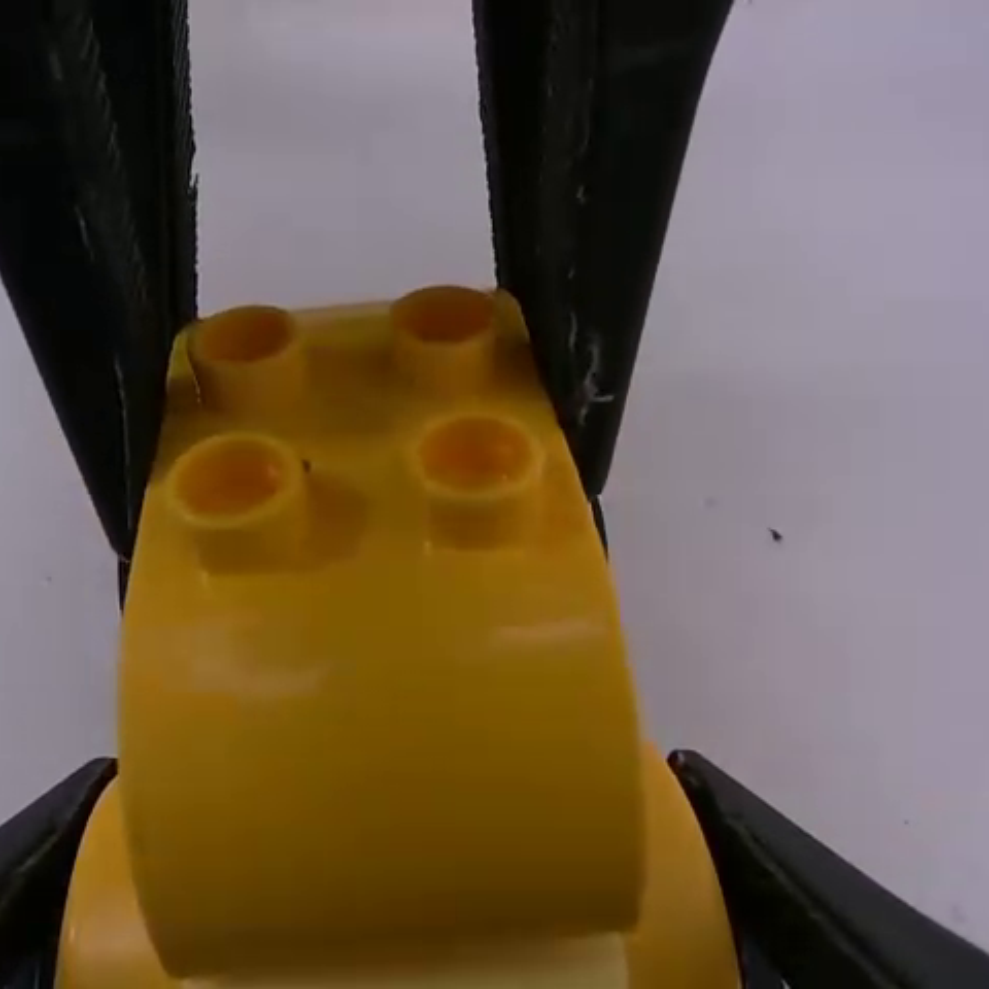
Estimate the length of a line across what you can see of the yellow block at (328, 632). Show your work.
Actual size ≈ 3.3 cm
Edge pixels: (124, 654), (615, 602)
Size in the image = √((615 − 124)² + (654 − 602)²) = 494 px
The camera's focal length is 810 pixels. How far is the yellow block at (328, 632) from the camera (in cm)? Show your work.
Distance from the camera = focal length × actual size ÷ size in the image = 810 × 3.3 ÷ 494 = 5.4 cm
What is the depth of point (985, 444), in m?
0.151
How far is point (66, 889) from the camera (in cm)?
7.6
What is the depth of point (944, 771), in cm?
10.8
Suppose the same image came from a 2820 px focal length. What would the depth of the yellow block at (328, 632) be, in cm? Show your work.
Distance from the camera = focal length × actual size ÷ size in the image = 2820 × 3.3 ÷ 494 = 18.8 cm
